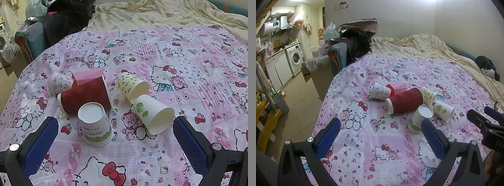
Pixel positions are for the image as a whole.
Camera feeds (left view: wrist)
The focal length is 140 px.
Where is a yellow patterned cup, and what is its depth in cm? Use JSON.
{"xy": [131, 85], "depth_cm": 34.5}
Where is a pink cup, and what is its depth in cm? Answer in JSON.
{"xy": [87, 77], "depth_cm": 41.3}
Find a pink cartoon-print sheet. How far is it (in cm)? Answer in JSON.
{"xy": [201, 67], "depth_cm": 43.1}
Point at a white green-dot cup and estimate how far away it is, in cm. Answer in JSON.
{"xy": [153, 116], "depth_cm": 25.5}
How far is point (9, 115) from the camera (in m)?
0.363
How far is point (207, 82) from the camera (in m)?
0.363
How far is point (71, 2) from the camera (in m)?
1.066
